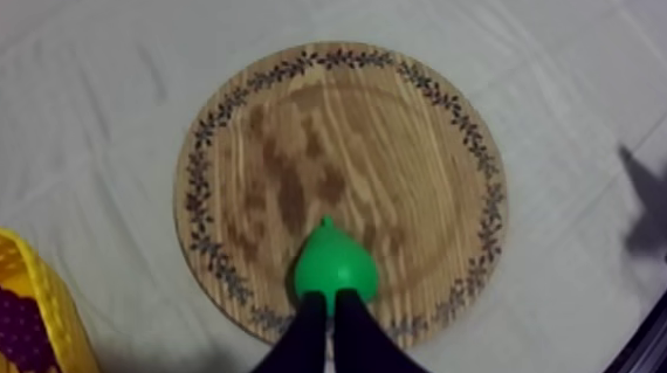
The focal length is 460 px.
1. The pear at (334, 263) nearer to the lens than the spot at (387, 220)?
Yes
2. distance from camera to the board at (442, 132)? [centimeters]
It's roughly 45.6 cm from the lens.
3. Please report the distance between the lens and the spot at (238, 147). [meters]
0.447 m from the camera.
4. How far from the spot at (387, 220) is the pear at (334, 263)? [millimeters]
My estimate is 87 mm.
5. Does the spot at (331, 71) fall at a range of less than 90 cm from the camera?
Yes
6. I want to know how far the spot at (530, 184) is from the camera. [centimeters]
The depth is 45.3 cm.
